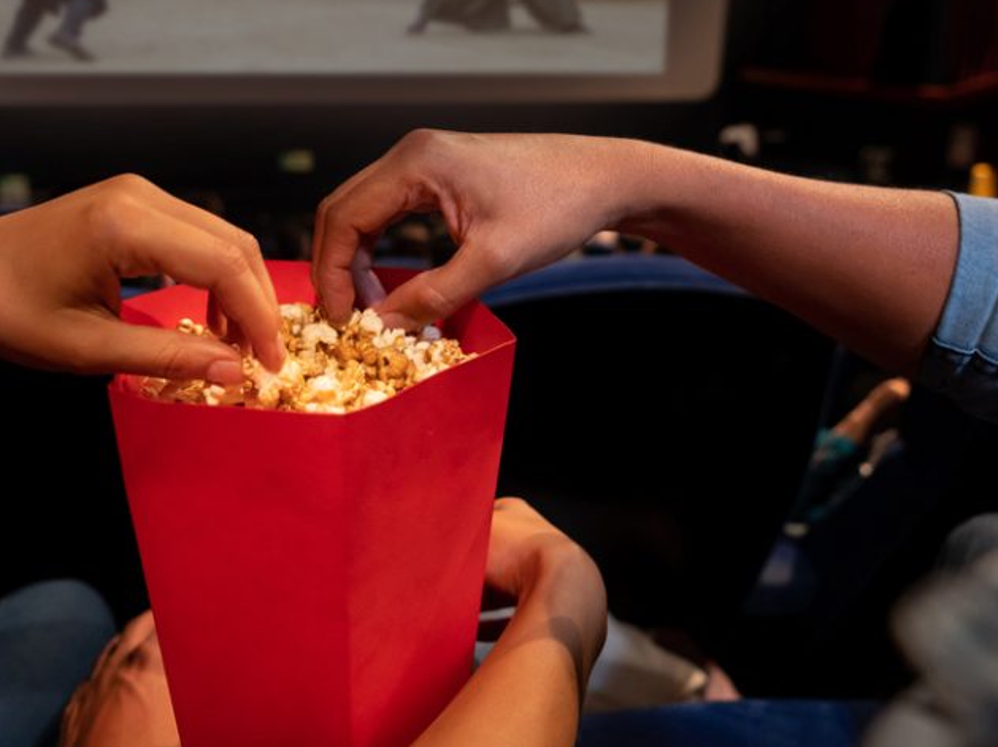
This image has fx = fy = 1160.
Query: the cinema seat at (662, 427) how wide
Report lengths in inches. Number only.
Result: 22
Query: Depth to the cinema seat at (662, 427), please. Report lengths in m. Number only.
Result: 1.64
